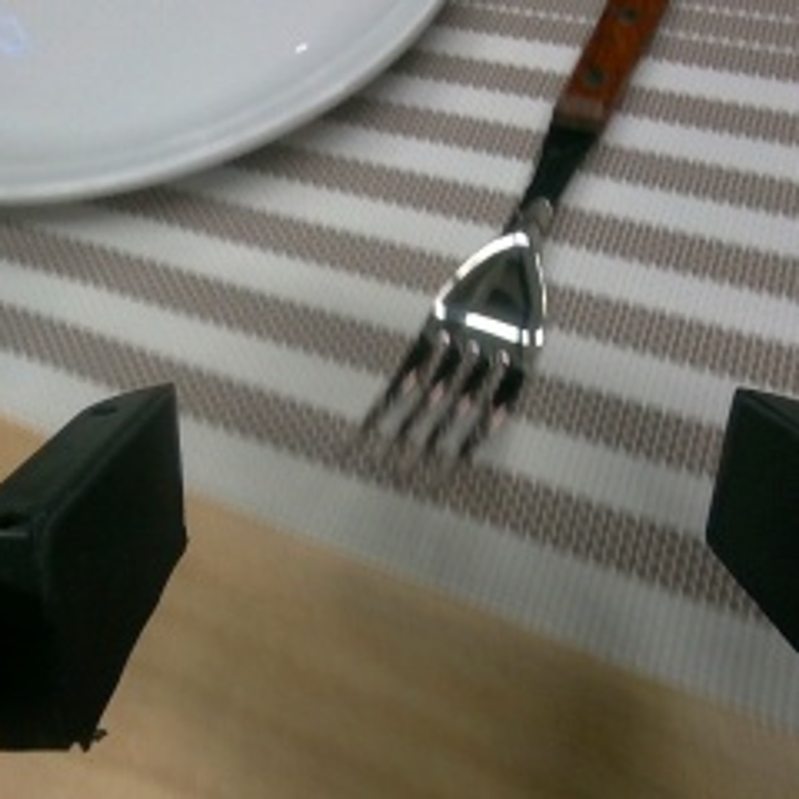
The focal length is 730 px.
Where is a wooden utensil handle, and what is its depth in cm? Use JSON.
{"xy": [617, 41], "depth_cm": 18.7}
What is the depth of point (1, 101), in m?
0.206
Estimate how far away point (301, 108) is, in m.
0.167
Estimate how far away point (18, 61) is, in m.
0.214
